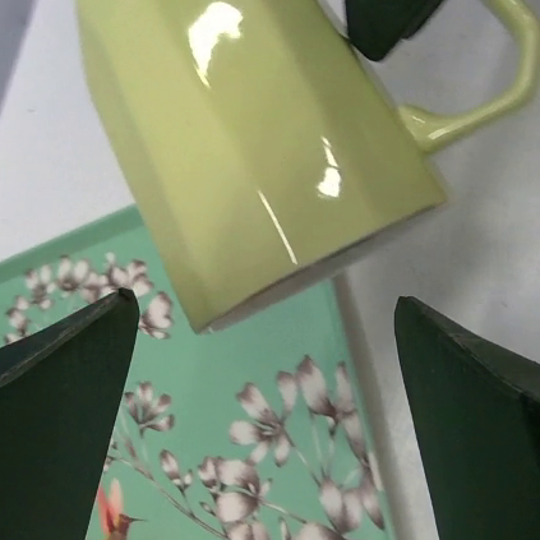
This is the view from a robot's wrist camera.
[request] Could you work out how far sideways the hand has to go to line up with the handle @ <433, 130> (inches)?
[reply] 1.7 in to the right.
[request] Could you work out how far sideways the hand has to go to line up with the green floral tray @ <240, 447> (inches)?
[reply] 0.8 in to the left.
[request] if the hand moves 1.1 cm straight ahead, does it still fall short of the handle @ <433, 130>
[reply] Yes.
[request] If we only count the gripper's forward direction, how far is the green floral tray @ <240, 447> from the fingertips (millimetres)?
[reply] 19 mm.
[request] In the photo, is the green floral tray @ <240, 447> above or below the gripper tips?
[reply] Below.
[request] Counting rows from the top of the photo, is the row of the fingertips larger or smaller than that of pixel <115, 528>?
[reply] Smaller.
